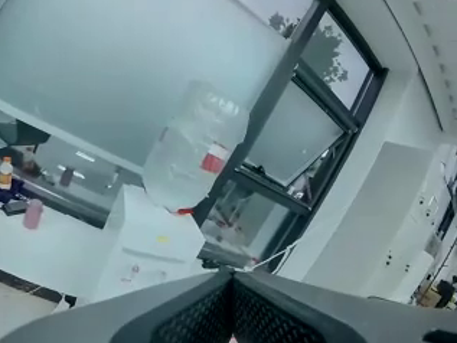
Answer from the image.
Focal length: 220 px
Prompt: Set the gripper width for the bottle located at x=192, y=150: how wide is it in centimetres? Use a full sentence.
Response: The real width of the bottle located at x=192, y=150 is roughly 23.1 cm.

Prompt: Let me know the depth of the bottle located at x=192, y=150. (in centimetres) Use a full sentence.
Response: In camera coordinates, the bottle located at x=192, y=150 has a depth of 67.0 cm.

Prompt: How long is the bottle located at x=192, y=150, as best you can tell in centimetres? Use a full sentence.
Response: A ruler laid along the bottle located at x=192, y=150 would read about 41.7 cm.

